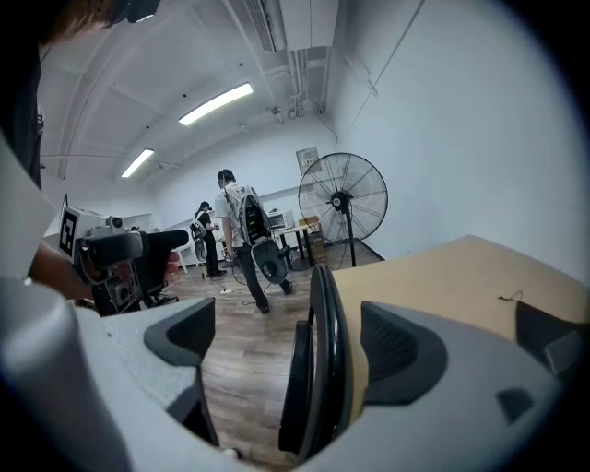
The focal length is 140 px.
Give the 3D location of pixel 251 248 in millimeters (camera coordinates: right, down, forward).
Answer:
(-367, 132, 1464)

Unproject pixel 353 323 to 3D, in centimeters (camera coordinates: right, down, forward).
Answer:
(19.8, 25.3, 34.3)

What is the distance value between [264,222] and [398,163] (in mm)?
1577

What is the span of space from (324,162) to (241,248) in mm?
1182

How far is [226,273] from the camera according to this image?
10.038 feet

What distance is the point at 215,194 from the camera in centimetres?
336.6

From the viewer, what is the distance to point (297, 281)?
206.0cm

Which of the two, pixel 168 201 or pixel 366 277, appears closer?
pixel 366 277

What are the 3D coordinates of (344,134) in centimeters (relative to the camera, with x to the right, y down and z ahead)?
(110.6, -192.1, 216.1)

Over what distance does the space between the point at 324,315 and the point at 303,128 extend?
144.60 inches

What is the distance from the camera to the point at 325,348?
4.94 inches

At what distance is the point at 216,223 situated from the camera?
11.826 ft

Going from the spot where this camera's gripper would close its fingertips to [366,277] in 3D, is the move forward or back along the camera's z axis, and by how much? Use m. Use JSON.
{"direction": "forward", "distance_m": 0.420}

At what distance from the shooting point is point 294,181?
3.088 m

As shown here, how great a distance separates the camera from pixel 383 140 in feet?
3.922

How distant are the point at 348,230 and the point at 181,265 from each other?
17.463 ft

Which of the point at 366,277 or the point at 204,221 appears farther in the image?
the point at 204,221

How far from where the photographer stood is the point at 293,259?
9.651 ft

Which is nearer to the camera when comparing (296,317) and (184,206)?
(296,317)

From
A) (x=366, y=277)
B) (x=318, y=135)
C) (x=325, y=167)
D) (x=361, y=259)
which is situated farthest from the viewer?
(x=318, y=135)

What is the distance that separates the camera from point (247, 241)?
4.738ft

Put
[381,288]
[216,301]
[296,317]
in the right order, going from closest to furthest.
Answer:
[381,288], [296,317], [216,301]

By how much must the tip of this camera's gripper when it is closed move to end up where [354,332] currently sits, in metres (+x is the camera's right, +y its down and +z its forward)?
(0.195, 0.209, 0.206)

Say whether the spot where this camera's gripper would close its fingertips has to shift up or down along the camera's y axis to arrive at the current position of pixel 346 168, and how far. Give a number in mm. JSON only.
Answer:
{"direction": "up", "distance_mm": 603}

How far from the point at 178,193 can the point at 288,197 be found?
10.780 feet

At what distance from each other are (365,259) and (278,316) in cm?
166.2

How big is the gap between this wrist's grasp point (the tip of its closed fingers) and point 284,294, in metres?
1.861
